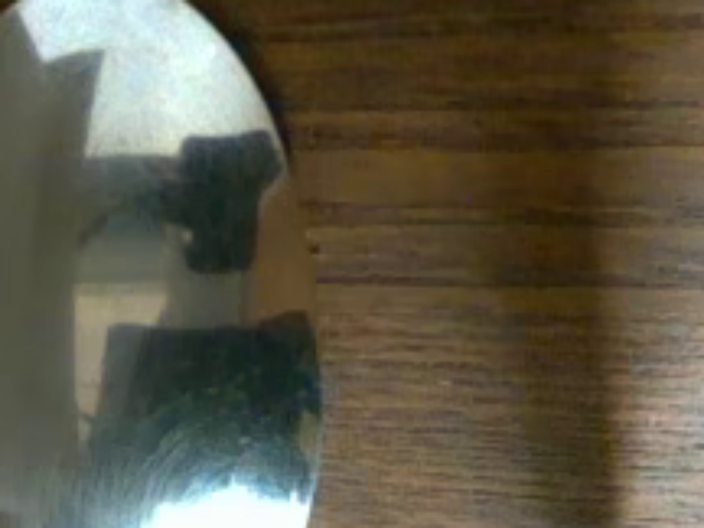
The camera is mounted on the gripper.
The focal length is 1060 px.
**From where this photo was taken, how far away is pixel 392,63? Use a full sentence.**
The estimated depth of pixel 392,63 from the camera is 8.3 cm.

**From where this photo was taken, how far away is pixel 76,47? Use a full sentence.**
The estimated depth of pixel 76,47 from the camera is 8.7 cm.

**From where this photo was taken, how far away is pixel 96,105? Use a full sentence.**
The estimated depth of pixel 96,105 from the camera is 8.8 cm.

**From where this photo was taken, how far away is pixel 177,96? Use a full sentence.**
The estimated depth of pixel 177,96 from the camera is 8.6 cm.

